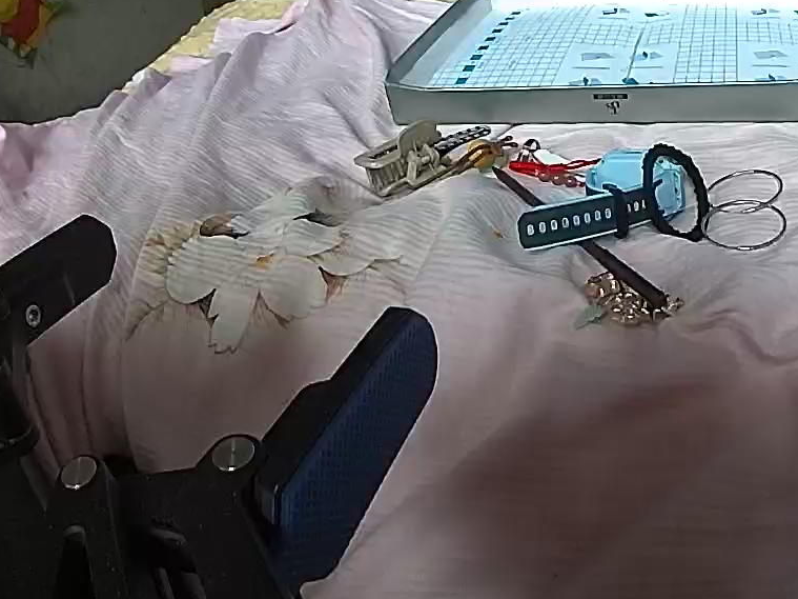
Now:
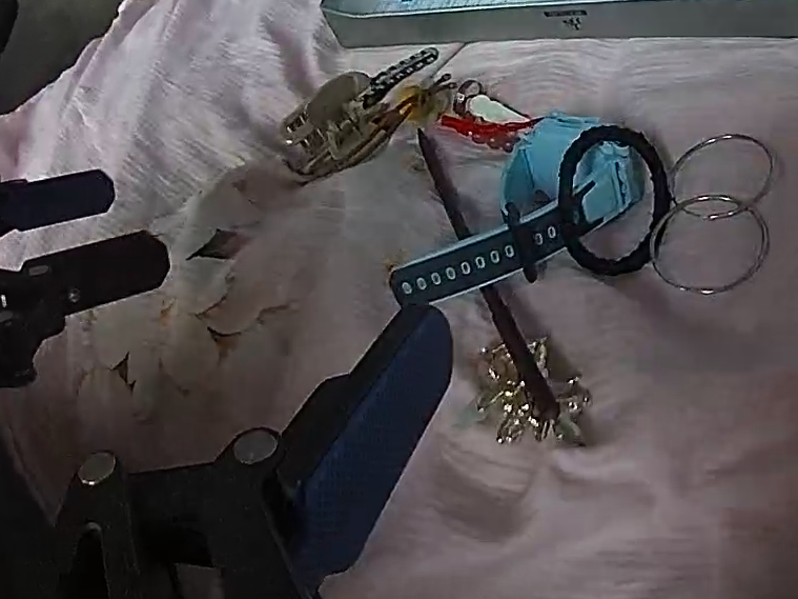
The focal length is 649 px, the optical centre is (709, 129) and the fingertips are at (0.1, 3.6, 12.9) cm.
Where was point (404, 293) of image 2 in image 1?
[527, 234]
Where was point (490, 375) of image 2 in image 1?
[599, 291]
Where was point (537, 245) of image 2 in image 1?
[628, 213]
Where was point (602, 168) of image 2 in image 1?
[666, 174]
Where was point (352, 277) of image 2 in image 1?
[464, 238]
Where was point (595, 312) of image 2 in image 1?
[675, 254]
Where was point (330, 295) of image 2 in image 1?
[442, 250]
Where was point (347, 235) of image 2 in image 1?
[451, 216]
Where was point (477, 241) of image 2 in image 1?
[587, 201]
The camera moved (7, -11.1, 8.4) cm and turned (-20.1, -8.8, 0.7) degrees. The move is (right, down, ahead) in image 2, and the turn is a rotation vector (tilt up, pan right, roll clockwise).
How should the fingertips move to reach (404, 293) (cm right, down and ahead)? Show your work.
Same point in image 1: (527, 234)
Lens distortion: large, but it mostly cancels out here
Without the rotation = (527, 234) rotated by (20.1, 8.8, -0.7) degrees = (631, 5)
Parallax in y = 5 - 293 = -288 px
Pixels from centre = 5 - 129 = -124 px
Depth = (focal length * move down - pixels from centre * move ahead) / parallax = (649 * (-11.1) - (-124) * 8.4) / (-288) = (-7203.9 - (-1041.6)) / (-288) = -6162.3 / (-288) = 21.4 cm
Right of the camera: about -11.2 cm
Down from the camera: about 6.0 cm
From the fingertips = (right, down, depth) - fingertips = (-11.2, 6.0, 21.4) - (0.1, 3.6, 12.9) = (-11.3, 2.4, 8.5) cm
Between the fingers? no
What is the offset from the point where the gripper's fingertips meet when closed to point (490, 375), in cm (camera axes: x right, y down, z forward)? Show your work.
Same point in image 1: (599, 291)
Lens distortion: large, but it mostly cancels out here
Without the rotation = (599, 291) rotated by (20.1, 8.8, -0.7) degrees = (703, 59)
Parallax in y = 59 - 375 = -316 px
Pixels from centre = 59 - 129 = -70 px
Depth = (focal length * move down - pixels from centre * move ahead) / parallax = (649 * (-11.1) - (-70) * 8.4) / (-316) = (-7203.9 - (-588)) / (-316) = -6615.9 / (-316) = 20.9 cm
Right of the camera: about -7.8 cm
Down from the camera: about 8.7 cm
From the fingertips = (right, down, depth) - fingertips = (-7.8, 8.7, 20.9) - (0.1, 3.6, 12.9) = (-7.9, 5.1, 8.0) cm
Between the fingers? no
